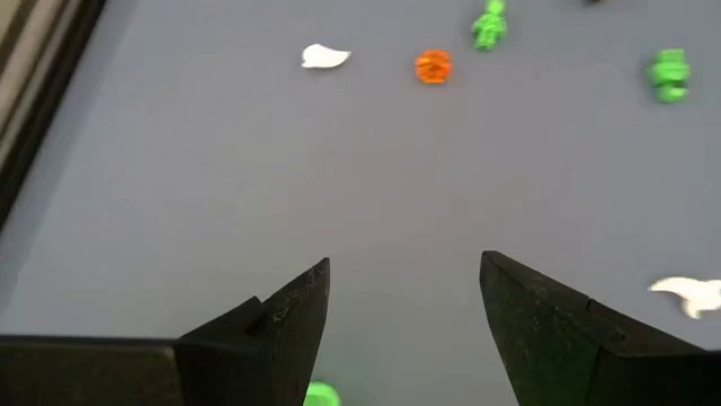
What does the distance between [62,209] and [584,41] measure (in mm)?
392

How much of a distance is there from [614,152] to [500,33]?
11.3 cm

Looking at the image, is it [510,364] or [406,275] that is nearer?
[510,364]

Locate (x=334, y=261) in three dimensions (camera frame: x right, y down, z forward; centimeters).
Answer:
(-1.9, 3.5, 23.8)

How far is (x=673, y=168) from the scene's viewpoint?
236 millimetres

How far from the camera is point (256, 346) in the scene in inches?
2.21

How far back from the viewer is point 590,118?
0.246m

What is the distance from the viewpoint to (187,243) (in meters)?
0.247

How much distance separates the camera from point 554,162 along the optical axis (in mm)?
242

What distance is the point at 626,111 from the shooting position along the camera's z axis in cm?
24.6

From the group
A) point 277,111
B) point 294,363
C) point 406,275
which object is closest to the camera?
point 294,363

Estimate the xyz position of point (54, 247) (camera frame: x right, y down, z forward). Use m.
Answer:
(-0.216, 0.028, 0.252)

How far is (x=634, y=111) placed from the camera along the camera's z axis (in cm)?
24.5

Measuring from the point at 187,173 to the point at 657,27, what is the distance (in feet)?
1.145

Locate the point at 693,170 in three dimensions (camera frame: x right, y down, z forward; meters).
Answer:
(0.214, -0.023, 0.235)

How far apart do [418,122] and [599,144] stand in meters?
0.122

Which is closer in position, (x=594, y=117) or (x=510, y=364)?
(x=510, y=364)

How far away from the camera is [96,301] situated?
243mm

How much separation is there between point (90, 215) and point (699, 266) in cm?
40.3

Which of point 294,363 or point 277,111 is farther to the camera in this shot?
point 277,111

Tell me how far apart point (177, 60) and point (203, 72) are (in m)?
0.025

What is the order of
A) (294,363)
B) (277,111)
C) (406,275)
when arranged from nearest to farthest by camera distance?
(294,363) → (406,275) → (277,111)

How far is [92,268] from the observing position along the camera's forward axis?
0.248 meters
